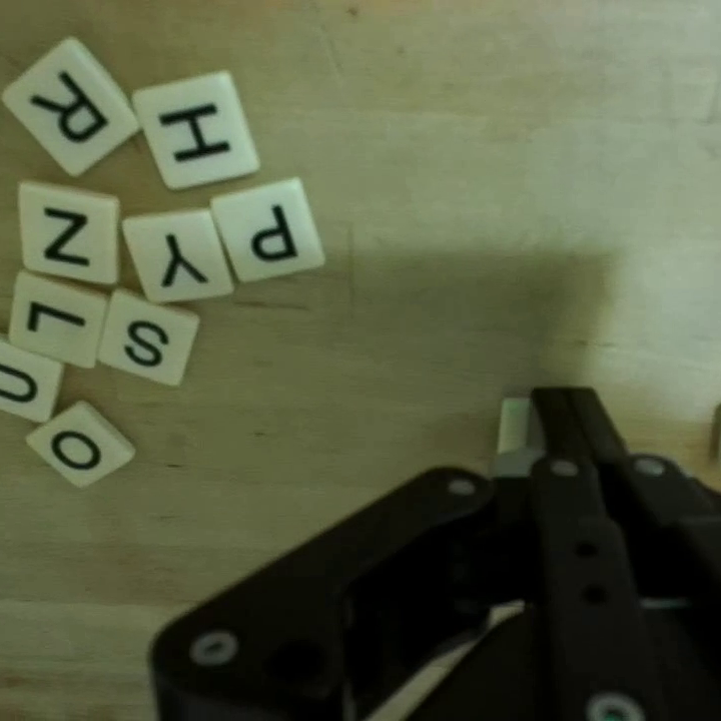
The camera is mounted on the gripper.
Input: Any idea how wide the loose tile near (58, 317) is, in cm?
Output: 1.9 cm
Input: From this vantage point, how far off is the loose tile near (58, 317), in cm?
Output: 15.8 cm
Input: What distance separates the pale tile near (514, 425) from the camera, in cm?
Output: 17.7 cm
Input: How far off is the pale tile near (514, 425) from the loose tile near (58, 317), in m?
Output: 0.105 m
